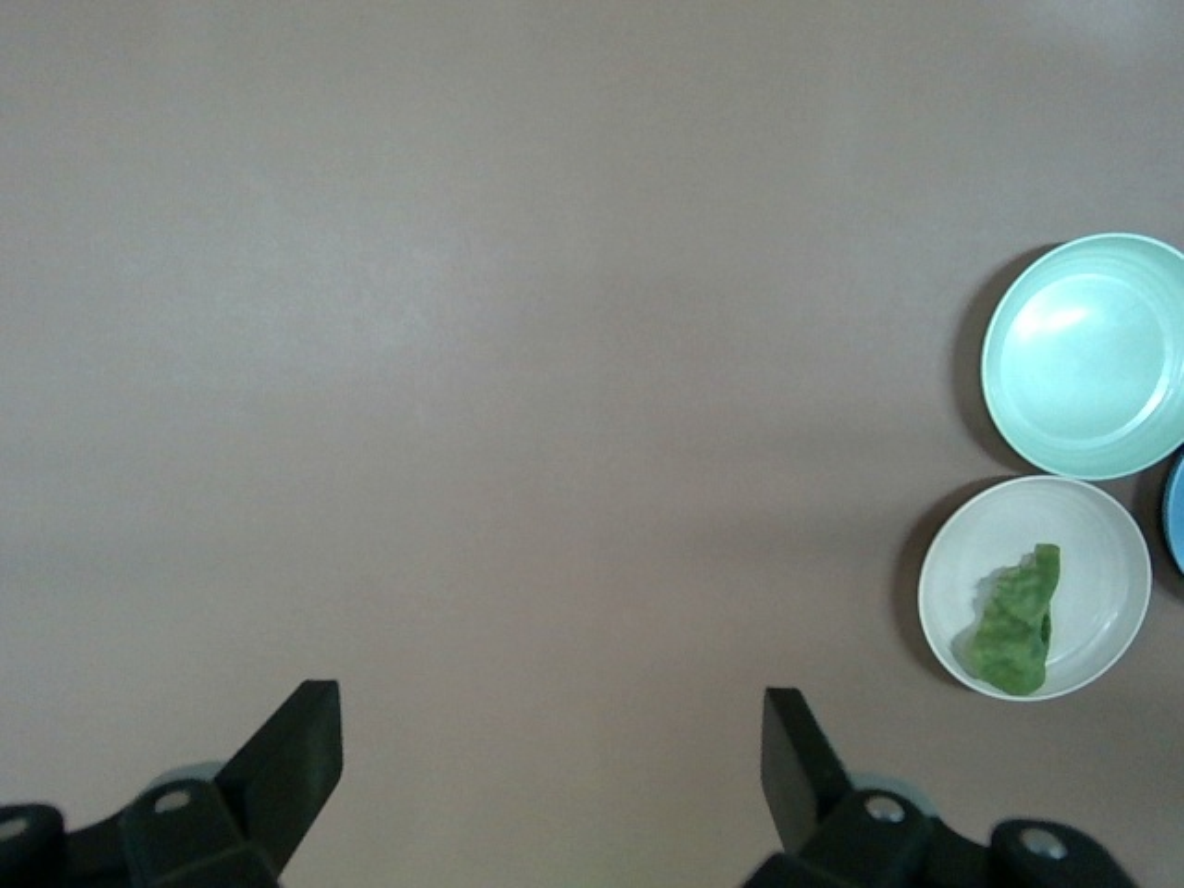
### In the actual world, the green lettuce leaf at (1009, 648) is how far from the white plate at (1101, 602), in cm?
10.0

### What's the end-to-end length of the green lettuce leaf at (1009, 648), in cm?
11.0

